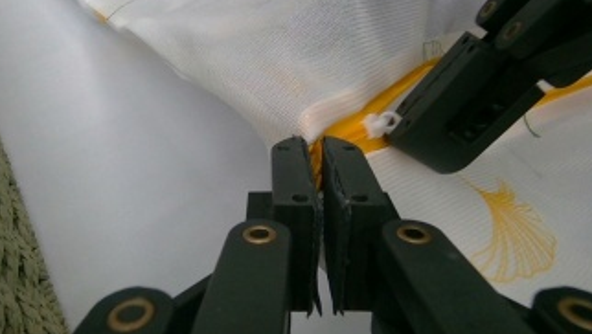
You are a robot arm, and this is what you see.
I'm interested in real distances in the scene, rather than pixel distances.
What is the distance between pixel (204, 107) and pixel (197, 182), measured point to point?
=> Around 0.049 m, point to point.
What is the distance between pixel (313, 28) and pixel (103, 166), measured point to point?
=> Around 0.119 m, point to point.
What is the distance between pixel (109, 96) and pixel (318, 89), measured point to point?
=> Around 0.147 m, point to point.
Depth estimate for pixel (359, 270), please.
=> Depth: 0.079 m.
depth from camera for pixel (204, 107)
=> Estimated at 0.210 m.
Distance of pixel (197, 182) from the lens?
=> The depth is 0.180 m.
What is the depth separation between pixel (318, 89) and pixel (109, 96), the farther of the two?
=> Roughly 0.094 m farther from the camera.
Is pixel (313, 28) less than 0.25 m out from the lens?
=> Yes.
